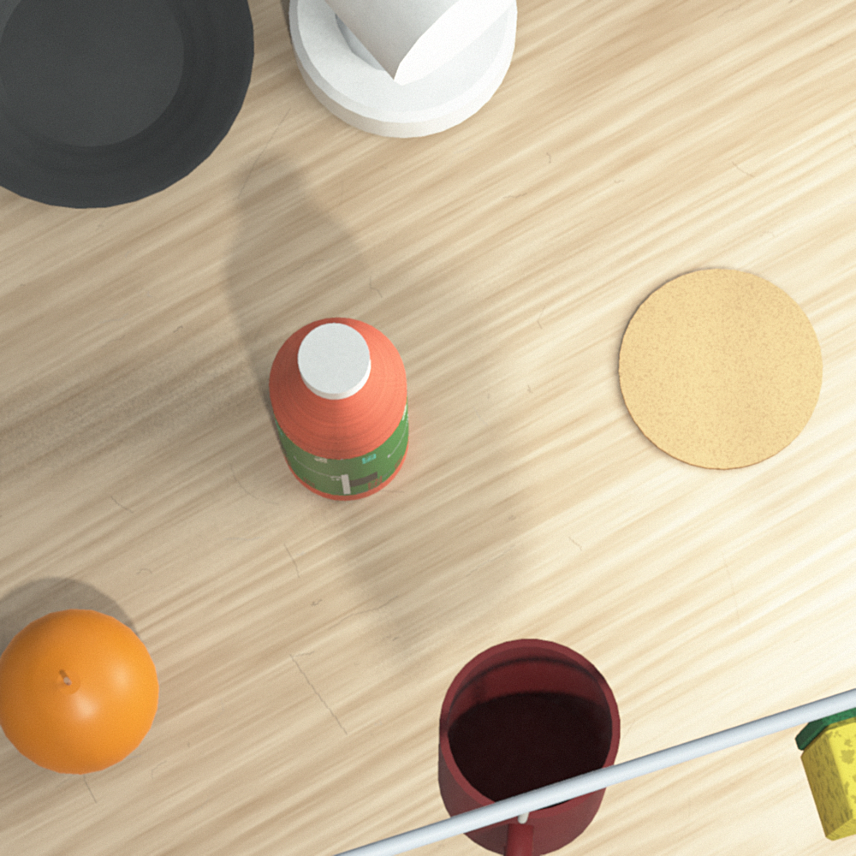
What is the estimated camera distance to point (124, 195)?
5.761ft

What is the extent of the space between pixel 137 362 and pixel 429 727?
0.718 ft

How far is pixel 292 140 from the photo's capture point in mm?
1781

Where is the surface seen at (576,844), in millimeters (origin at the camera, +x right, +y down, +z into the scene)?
(68, 190, 1719)

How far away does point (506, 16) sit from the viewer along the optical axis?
175.5 cm

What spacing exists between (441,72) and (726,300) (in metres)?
0.17

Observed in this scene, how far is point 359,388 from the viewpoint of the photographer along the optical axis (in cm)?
158.2

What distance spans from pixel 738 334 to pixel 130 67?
31.4 centimetres

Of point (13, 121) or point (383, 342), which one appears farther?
point (13, 121)

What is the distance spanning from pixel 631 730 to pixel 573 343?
0.18 meters

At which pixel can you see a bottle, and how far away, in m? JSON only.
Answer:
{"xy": [341, 407], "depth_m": 1.596}

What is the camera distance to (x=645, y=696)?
1.73 m

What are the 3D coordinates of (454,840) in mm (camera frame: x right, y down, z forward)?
(12, 188, 1720)

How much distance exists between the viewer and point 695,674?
1734 mm

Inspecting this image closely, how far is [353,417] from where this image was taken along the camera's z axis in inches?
63.14

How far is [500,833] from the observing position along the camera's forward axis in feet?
4.57

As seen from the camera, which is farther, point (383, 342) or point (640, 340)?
point (640, 340)
